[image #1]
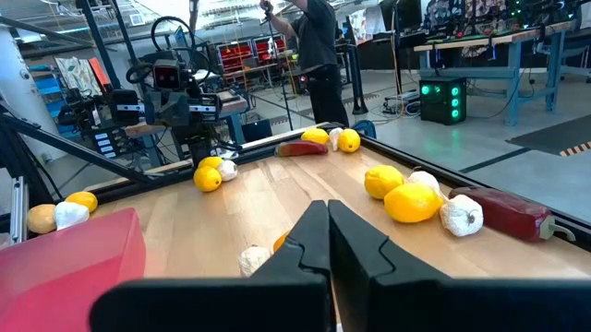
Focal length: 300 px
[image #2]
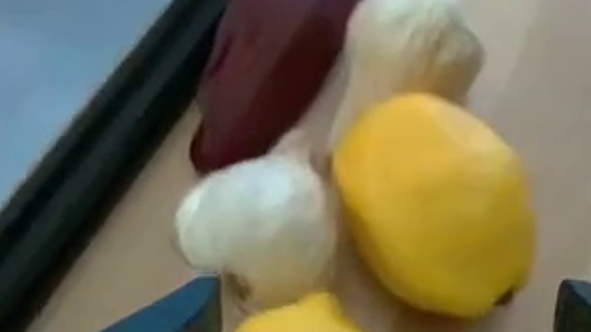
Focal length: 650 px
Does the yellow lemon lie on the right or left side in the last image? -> right
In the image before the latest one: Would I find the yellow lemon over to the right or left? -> left
